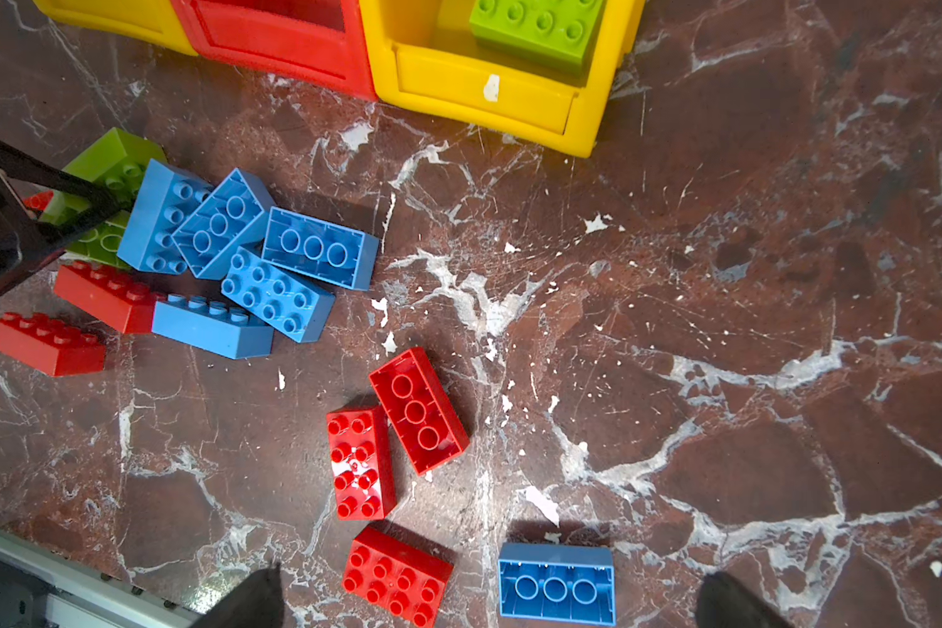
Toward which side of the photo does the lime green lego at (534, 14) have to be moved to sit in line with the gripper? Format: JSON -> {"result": "left"}
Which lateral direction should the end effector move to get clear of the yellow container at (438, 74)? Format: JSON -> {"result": "right"}
